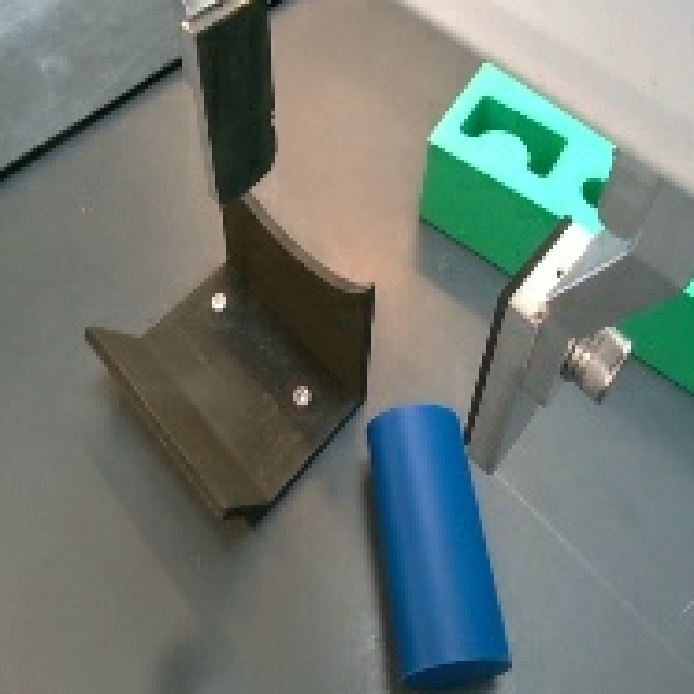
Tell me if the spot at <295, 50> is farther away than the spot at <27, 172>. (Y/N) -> Y
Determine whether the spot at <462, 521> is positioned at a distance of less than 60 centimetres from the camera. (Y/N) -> Y
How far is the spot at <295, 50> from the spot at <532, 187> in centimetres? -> I get 24.9 centimetres.
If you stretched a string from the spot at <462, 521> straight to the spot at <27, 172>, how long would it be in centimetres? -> ~36.8 centimetres
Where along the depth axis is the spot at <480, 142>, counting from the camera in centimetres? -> Depth: 38.1 centimetres.
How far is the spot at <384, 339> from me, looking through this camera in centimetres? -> The depth is 36.6 centimetres.
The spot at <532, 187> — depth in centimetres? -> 36.2 centimetres.
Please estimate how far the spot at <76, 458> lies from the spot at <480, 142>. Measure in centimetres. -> That's roughly 28.6 centimetres.
